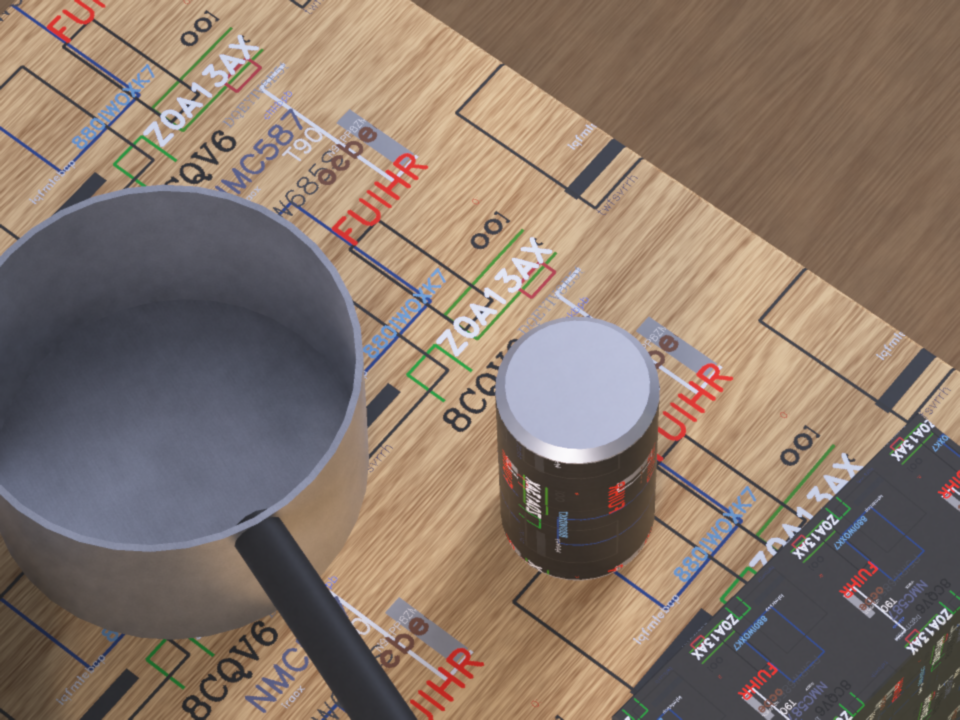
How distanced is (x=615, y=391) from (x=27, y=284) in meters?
0.27

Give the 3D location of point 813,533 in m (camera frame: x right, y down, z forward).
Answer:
(0.121, 0.063, 1.337)

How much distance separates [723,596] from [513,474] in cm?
12.1

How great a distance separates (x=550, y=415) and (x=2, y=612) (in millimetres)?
266

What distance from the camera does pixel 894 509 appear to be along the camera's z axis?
1.34 metres

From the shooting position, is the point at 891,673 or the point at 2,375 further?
the point at 2,375

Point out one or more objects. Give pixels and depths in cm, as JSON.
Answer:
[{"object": "can", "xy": [577, 447], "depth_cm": 146.7}]

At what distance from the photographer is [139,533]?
158.5 cm

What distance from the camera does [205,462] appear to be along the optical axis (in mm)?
1600

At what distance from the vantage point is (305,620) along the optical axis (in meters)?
1.46

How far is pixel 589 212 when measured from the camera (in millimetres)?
1657

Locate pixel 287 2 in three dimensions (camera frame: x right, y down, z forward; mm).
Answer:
(-89, -166, 1713)

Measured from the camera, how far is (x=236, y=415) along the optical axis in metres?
1.61

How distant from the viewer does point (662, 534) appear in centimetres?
158.3

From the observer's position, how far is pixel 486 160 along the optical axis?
167.1cm

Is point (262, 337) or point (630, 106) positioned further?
point (630, 106)

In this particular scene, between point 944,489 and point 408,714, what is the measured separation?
0.23 metres

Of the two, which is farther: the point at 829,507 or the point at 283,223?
the point at 283,223
